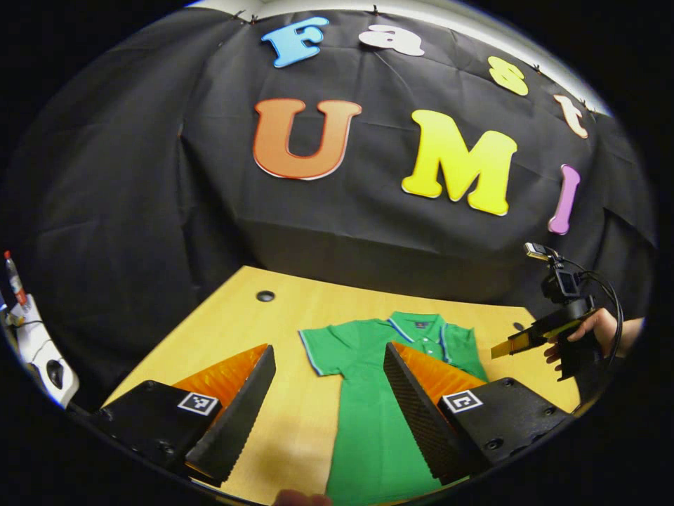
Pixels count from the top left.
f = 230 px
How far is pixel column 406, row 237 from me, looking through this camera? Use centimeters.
60.1
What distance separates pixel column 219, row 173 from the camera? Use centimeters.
55.7
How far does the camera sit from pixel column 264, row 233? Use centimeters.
64.4
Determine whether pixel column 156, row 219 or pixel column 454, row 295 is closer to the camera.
pixel column 156, row 219
